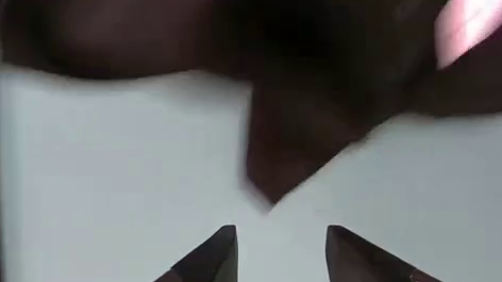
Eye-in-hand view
how far from the towel at pixel <278, 137> are the gripper tips right now Answer: approximately 15.7 cm
